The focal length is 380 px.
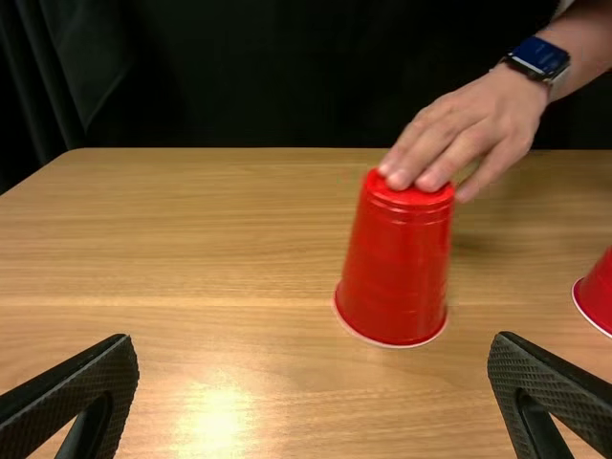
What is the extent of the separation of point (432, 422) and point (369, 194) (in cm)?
14.8

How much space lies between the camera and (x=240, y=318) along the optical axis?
11.89 inches

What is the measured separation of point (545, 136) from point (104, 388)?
2.383 ft

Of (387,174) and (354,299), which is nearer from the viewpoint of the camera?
(387,174)

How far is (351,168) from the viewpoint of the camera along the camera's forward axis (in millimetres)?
542

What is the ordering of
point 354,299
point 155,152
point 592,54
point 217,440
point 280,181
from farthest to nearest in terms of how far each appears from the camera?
1. point 155,152
2. point 280,181
3. point 592,54
4. point 354,299
5. point 217,440

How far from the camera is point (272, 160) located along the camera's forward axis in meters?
0.568

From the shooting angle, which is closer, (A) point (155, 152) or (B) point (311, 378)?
(B) point (311, 378)

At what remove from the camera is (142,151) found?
0.595 m

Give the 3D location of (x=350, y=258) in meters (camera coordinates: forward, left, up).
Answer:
(0.281, -0.031, -0.023)

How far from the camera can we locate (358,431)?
0.225 metres

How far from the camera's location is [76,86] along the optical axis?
1.997 feet

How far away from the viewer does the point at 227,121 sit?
2.070 ft

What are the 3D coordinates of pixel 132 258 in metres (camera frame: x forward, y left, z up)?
(0.367, 0.174, -0.030)

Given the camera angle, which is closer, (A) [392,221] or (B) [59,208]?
(A) [392,221]

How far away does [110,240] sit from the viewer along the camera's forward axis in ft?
1.286

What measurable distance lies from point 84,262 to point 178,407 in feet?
0.655

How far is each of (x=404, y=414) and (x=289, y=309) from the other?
0.390 ft

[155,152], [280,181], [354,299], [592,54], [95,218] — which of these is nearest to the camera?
[354,299]

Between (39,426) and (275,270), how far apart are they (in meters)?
0.298

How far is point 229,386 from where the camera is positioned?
0.251 meters

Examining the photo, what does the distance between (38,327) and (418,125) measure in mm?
329

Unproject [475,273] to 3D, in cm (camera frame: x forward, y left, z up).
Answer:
(35.0, -15.6, -4.3)
